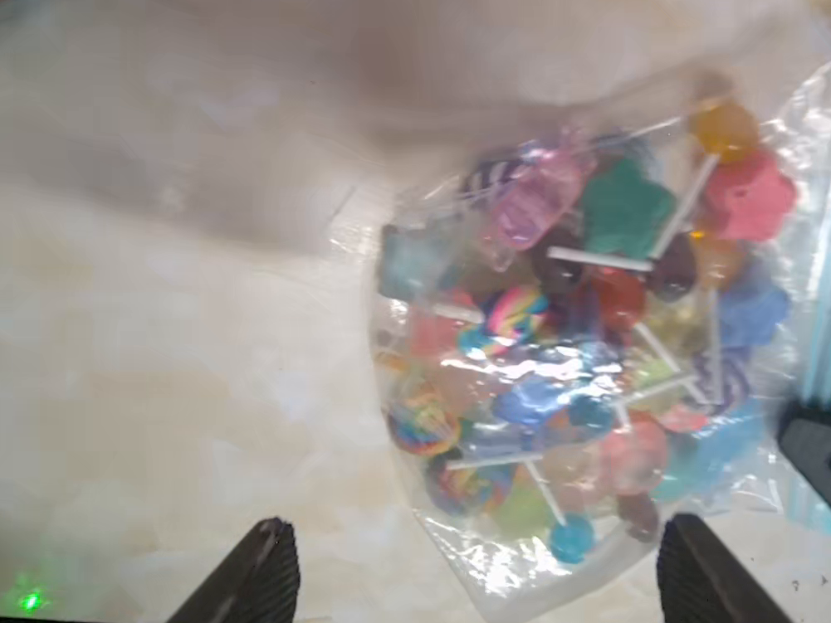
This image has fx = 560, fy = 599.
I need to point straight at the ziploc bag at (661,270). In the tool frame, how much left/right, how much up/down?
1.8 in right and 0.8 in up
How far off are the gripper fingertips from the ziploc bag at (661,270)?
around 3.0 in
